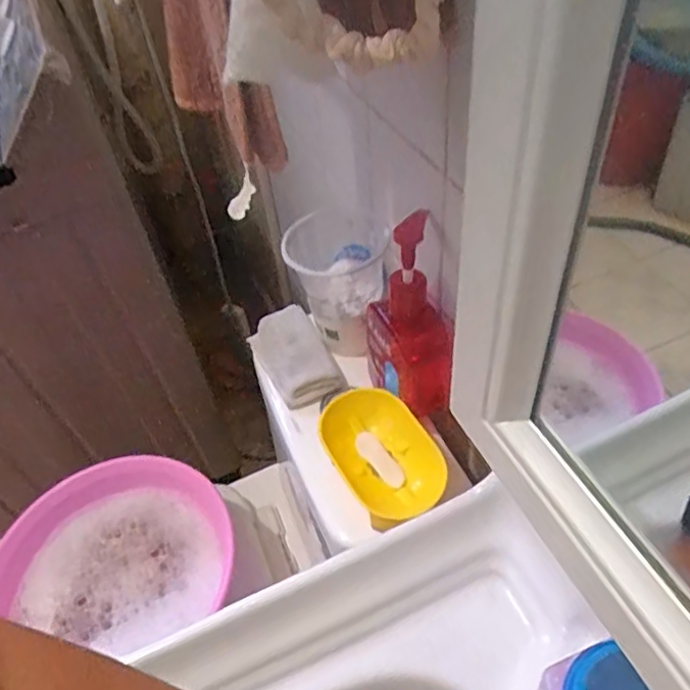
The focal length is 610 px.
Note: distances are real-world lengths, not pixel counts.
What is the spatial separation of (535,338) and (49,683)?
0.27m

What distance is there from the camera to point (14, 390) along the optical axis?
1.08 m

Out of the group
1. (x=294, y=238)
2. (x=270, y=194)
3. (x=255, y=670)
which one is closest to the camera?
(x=255, y=670)

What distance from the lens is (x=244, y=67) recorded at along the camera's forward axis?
234 millimetres

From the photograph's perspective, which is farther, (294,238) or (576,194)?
(294,238)

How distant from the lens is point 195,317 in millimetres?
1487

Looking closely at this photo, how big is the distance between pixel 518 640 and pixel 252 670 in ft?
0.72

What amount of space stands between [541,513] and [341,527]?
411 millimetres

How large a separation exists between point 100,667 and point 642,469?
0.50m

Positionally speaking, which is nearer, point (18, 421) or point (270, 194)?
point (18, 421)

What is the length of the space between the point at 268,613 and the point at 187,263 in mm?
1011

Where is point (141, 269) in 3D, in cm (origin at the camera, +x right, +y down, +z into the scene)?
(-37.0, -13.6, 111.1)

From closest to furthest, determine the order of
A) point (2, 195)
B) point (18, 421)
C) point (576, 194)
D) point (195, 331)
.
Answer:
1. point (576, 194)
2. point (2, 195)
3. point (18, 421)
4. point (195, 331)

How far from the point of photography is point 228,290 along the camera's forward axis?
4.764ft

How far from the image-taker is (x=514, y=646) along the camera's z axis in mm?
499

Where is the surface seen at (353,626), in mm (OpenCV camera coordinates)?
(7, 240, 522)

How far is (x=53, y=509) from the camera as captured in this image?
2.870ft

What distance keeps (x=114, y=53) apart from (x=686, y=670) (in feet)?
4.34

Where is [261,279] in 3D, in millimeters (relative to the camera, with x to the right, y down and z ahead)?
(-199, -158, 1465)

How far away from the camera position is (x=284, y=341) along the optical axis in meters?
0.77

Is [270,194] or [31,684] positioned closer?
[31,684]

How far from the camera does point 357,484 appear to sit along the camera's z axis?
0.62 metres

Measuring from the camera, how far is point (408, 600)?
0.53 m
